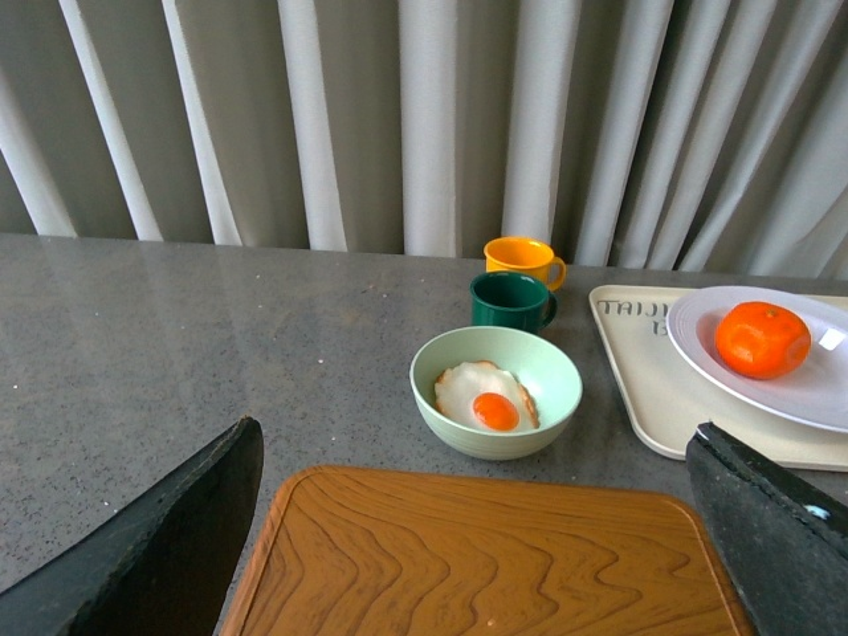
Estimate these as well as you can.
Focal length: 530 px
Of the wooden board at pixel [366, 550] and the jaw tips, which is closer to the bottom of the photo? the wooden board at pixel [366, 550]
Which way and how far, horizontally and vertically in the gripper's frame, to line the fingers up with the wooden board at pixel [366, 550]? 4.3 cm to the left / 21.3 cm down
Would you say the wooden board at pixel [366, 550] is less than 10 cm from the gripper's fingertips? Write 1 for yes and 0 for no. 0
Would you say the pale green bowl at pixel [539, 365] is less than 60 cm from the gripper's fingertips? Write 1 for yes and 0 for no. 1
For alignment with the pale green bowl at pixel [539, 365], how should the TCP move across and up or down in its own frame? 9.0 cm to the right / 18.2 cm down
